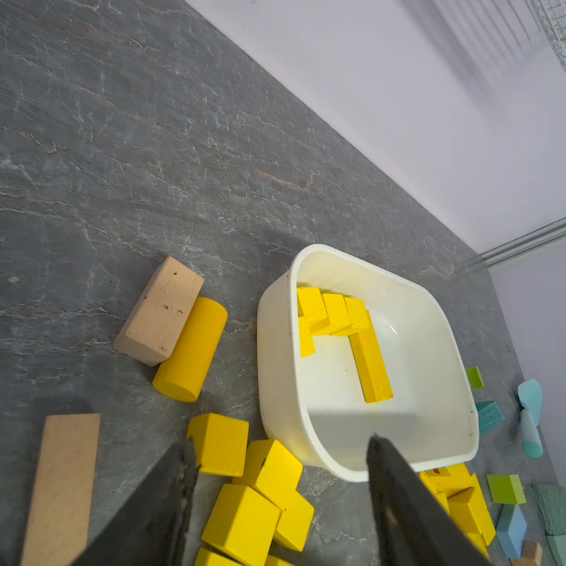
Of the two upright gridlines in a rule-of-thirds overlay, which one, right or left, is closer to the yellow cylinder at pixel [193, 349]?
Left

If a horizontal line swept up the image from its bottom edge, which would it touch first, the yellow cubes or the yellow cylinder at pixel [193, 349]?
The yellow cubes

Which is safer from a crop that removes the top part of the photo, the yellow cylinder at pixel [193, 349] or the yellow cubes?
The yellow cubes

